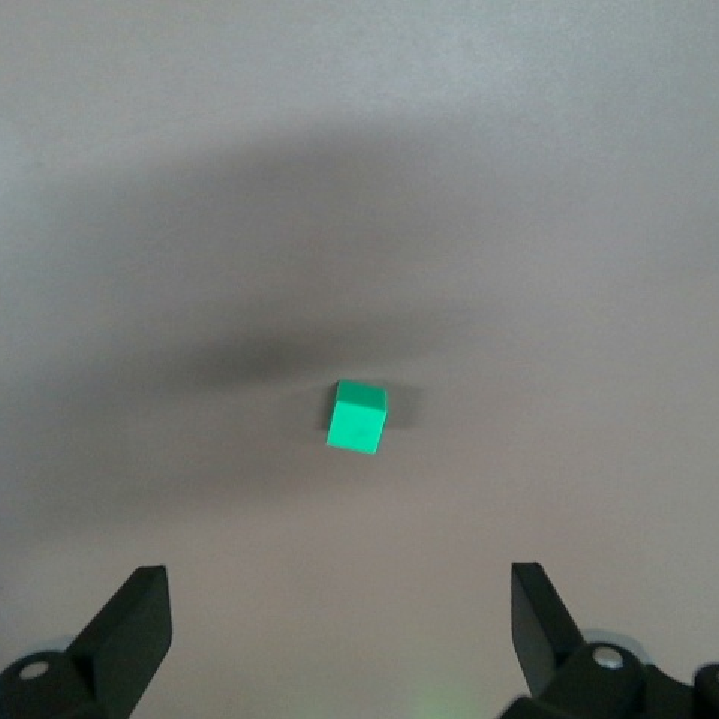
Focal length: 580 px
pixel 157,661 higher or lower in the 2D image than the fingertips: lower
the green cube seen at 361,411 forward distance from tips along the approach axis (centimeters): 23.9
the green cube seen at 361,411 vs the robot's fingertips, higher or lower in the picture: higher
